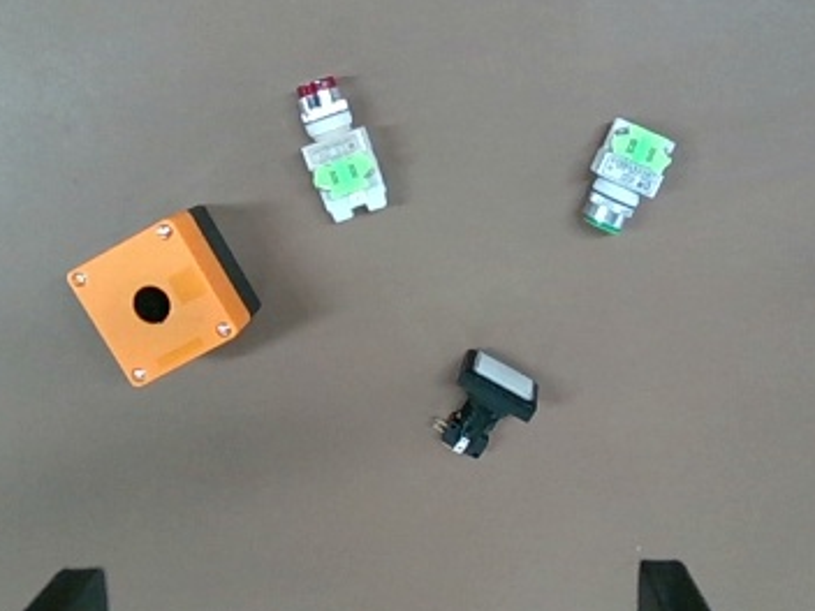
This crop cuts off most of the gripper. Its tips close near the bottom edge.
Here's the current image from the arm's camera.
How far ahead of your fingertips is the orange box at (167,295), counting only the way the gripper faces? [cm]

Close to 34.0 cm.

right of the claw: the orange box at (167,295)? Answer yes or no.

No

